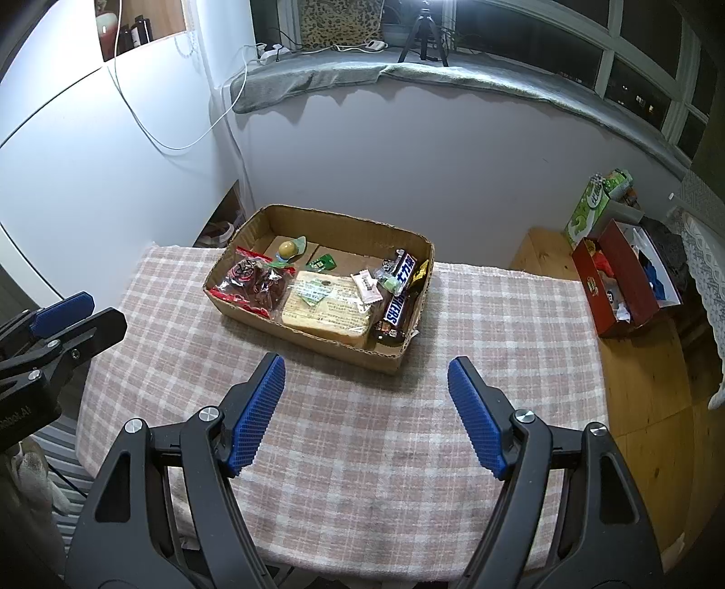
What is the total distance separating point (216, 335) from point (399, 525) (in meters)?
0.319

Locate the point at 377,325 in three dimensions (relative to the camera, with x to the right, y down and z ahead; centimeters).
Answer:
(1.6, 4.5, 31.8)

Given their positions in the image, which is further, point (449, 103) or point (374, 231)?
point (449, 103)

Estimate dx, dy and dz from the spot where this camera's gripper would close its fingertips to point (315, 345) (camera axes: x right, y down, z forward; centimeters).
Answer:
(-5.2, 2.5, 15.8)

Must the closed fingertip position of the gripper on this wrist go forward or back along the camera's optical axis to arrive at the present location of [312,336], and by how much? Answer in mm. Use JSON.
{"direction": "forward", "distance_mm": 136}

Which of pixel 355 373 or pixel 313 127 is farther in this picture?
pixel 313 127

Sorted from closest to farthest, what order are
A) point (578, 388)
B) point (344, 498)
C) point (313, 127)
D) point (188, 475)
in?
point (188, 475), point (344, 498), point (578, 388), point (313, 127)

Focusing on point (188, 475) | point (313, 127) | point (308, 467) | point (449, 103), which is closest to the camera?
point (188, 475)

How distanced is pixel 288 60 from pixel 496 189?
745 mm

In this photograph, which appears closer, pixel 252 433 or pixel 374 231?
pixel 252 433

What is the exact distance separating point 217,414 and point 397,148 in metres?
0.724

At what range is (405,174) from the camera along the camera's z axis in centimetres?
72.2

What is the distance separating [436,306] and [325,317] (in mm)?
146

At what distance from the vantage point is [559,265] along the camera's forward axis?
69.1cm

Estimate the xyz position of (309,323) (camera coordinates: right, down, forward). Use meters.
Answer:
(-0.060, 0.041, 0.303)

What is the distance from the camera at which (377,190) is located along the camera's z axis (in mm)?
778

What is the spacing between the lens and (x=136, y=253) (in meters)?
0.423

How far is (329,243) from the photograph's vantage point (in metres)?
0.403

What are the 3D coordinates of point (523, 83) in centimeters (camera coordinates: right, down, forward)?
(42.3, -53.9, 50.3)

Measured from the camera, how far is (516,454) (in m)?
0.060

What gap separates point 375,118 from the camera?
0.597 meters

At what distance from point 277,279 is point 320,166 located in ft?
1.694

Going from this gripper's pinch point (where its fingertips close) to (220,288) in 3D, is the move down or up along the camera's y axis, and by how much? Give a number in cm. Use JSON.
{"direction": "up", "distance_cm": 3.4}

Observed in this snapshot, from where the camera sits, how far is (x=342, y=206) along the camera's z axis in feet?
2.768

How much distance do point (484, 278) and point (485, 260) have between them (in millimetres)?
641

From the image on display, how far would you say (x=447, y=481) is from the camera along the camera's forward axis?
22.7 cm

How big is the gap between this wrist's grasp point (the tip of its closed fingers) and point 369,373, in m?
0.186
